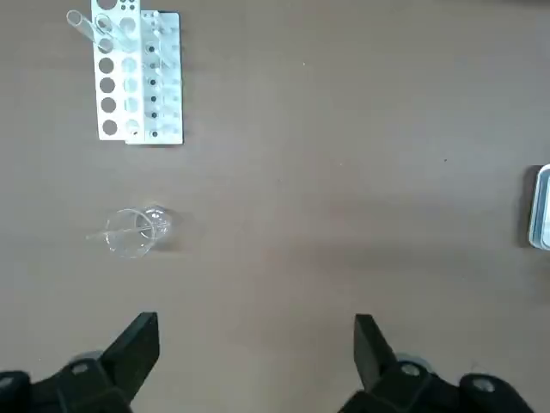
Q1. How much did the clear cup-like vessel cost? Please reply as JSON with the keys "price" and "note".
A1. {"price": null, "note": "The photo can't show what it cost."}

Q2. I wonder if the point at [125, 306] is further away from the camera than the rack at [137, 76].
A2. yes

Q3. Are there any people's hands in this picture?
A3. No, none are visible.

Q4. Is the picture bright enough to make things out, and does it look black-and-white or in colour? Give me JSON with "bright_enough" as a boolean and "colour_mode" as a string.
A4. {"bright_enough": true, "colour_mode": "colour"}

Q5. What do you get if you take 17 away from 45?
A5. Taking 17 away from 45 leaves 28.

